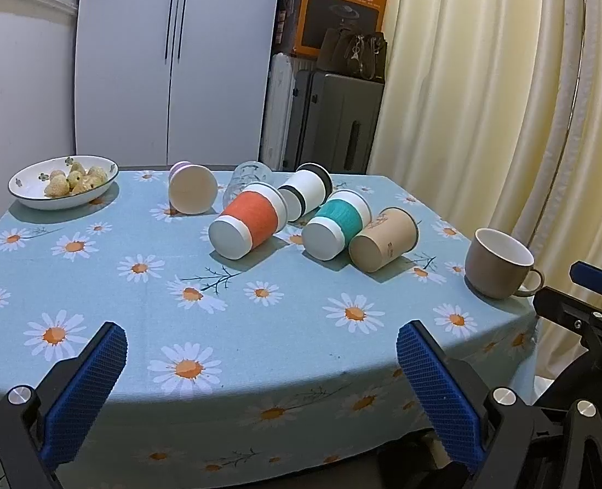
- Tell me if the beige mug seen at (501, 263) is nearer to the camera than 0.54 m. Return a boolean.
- True
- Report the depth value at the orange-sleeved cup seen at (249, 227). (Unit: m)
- 0.390 m
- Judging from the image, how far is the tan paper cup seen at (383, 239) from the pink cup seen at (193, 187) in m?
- 0.277 m
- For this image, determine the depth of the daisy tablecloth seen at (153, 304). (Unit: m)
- 0.314 m
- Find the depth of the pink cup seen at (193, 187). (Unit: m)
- 0.471 m
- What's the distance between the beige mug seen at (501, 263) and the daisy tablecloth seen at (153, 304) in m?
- 0.417 m
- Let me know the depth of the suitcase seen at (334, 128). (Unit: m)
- 1.355 m
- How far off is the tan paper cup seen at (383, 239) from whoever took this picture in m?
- 0.416 m
